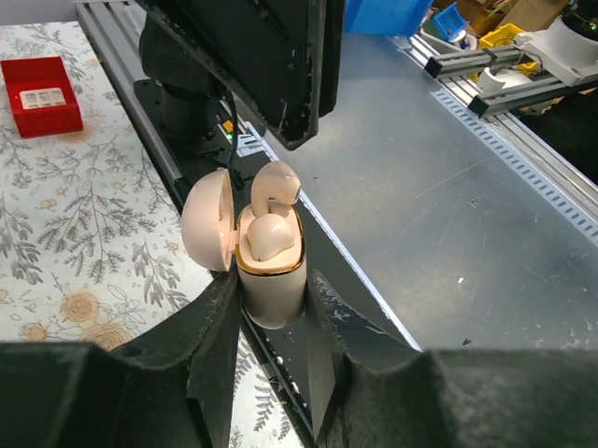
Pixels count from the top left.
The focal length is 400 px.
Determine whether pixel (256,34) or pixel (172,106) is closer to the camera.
pixel (256,34)
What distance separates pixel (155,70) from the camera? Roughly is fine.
15 inches
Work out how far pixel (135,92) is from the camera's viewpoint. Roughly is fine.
19 inches
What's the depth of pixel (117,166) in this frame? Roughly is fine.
17 inches
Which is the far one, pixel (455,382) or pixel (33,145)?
pixel (33,145)
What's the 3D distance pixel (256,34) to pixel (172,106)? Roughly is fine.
13 inches
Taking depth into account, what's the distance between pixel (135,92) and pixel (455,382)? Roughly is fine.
21 inches
